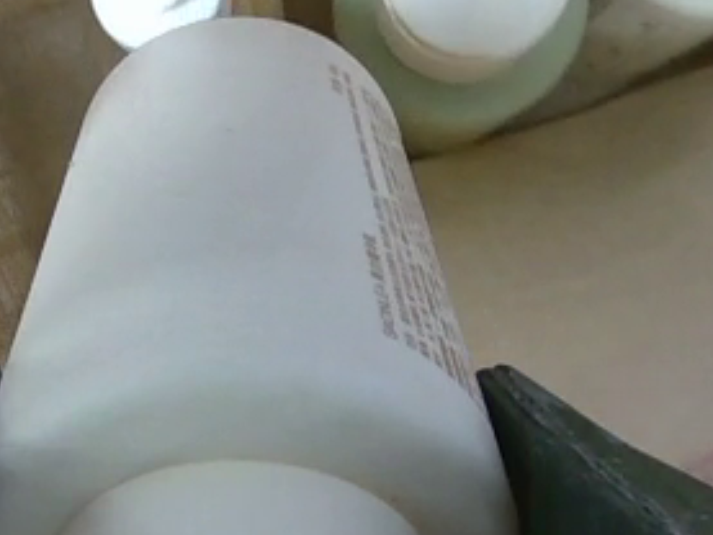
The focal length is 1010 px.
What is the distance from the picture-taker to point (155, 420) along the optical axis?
105mm

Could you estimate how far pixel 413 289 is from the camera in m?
0.14

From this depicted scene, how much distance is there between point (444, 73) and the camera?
265 mm

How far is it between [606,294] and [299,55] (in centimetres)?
11.6

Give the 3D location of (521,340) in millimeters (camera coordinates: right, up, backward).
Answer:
(40, -18, -253)

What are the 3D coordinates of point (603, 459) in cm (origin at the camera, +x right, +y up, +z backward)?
(2.5, -2.0, -10.7)

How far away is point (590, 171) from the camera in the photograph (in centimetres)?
31.8

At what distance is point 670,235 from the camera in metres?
0.27

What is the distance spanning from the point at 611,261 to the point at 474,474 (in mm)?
165

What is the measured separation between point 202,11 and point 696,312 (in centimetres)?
13.0

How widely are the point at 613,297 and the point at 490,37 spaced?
7.0 centimetres

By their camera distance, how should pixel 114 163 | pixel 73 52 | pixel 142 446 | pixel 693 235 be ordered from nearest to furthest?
pixel 142 446 → pixel 114 163 → pixel 693 235 → pixel 73 52

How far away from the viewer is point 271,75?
0.554ft

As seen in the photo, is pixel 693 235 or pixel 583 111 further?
pixel 583 111

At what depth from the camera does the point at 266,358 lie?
0.357ft

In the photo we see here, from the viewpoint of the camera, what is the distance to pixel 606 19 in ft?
1.00

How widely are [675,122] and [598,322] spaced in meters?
0.10

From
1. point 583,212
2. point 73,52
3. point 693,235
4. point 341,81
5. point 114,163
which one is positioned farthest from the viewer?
point 73,52

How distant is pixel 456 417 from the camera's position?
0.12m

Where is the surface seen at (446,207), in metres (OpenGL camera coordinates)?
(0.029, 0.020, -0.334)

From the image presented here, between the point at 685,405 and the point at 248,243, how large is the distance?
0.12 meters

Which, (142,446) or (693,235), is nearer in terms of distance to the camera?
(142,446)

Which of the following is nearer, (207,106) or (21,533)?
(21,533)
